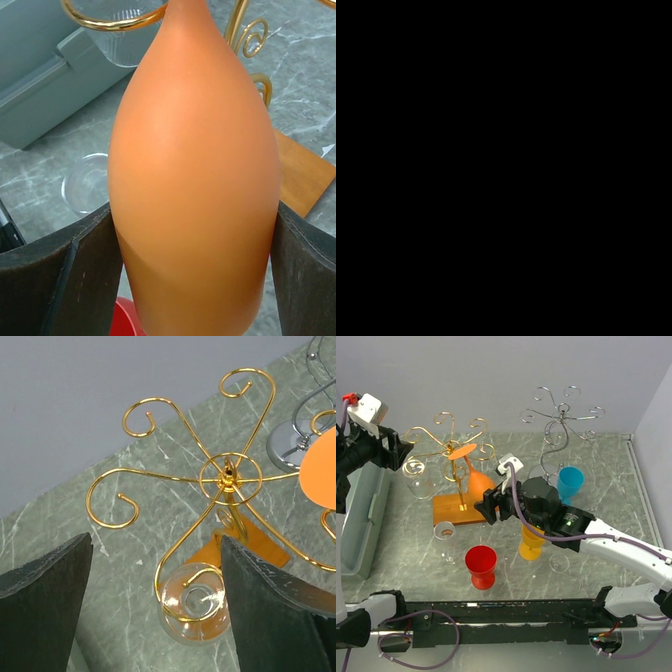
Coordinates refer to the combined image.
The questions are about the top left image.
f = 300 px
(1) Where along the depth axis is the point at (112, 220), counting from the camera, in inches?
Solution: 4.7 in
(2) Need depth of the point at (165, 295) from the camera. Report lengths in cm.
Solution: 10.6 cm
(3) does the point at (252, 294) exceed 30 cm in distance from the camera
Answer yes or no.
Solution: no
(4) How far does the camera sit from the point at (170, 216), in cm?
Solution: 9.5 cm
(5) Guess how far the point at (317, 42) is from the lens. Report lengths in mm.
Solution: 504 mm
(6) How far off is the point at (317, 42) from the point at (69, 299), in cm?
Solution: 57.0 cm
